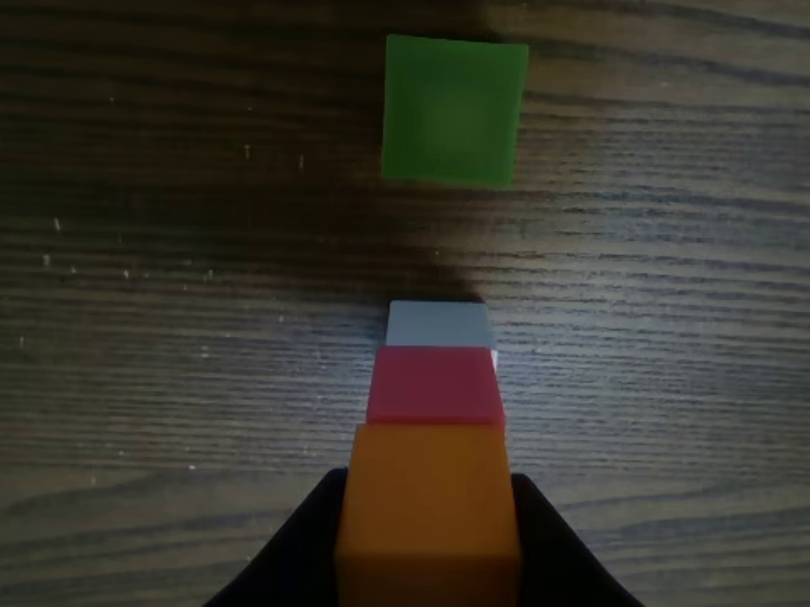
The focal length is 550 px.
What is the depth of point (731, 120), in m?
0.128
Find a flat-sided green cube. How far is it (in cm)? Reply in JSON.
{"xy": [456, 81], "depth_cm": 10.1}
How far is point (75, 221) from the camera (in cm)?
13.7
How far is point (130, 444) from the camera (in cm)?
16.4
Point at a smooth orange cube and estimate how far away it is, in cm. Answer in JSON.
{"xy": [426, 548], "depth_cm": 7.3}
